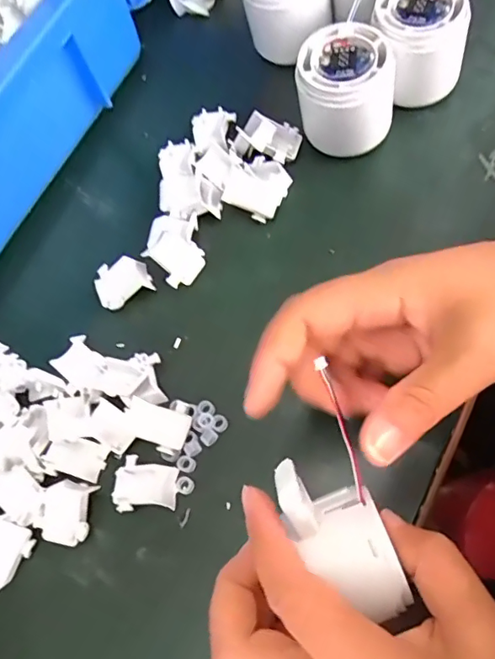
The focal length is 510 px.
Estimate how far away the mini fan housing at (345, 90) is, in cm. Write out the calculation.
Endpoints: (346, 21), (346, 158)
Actual span ≈ 8.7 cm
Apparent span = 158 − 21 = 137 px
Depth = focal length × actual span ÷ apparent span = 510 × 8.7 ÷ 137 = 32.4 cm
